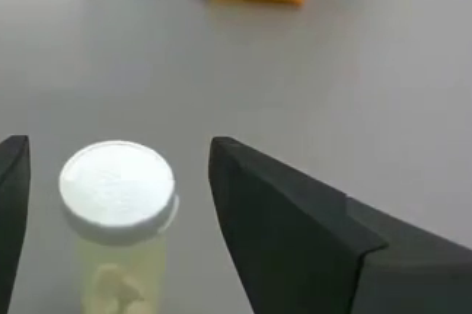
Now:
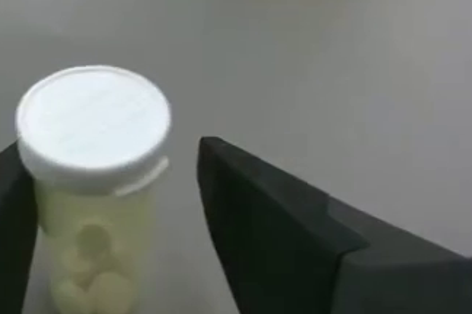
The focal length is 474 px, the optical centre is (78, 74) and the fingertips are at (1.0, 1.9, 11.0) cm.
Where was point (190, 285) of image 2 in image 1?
out of view
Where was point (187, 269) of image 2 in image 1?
[204, 300]
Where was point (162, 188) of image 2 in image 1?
[177, 227]
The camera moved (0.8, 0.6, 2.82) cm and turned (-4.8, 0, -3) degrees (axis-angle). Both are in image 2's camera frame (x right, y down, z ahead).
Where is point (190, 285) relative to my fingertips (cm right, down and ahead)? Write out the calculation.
Match in image 1: out of view, so can't triangulate
Depth by eye ≈ 12.2 cm
Right of the camera = (x − centre x) × depth ÷ focal length = (190 − 78) × 12.2 ÷ 474 = 2.9 cm
Down from the camera = (y − centre y) × depth ÷ focal length = (285 − 74) × 12.2 ÷ 474 = 5.4 cm
Offset = (right, down, depth) − fingertips = (2.9, 5.4, 12.2) − (1.0, 1.9, 11.0) = (1.9, 3.5, 1.2) cm
Would closing now pinch that exact spot? no
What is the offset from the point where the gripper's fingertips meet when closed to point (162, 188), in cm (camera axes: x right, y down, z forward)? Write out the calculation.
Match in image 1: (177, 227)
Lens distortion: small
Without the rotation = (177, 227) rotated by (4.8, 0, 3) degrees = (168, 189)
Disparity in x = 168 − 162 = 6 px, too small to triangulate
Depth by eye ≈ 14.6 cm
Right of the camera = (x − centre x) × depth ÷ focal length = (162 − 78) × 14.6 ÷ 474 = 2.6 cm
Down from the camera = (y − centre y) × depth ÷ focal length = (188 − 74) × 14.6 ÷ 474 = 3.5 cm
Offset = (right, down, depth) − fingertips = (2.6, 3.5, 14.6) − (1.0, 1.9, 11.0) = (1.6, 1.6, 3.6) cm
Would closing now pinch that exact spot? no
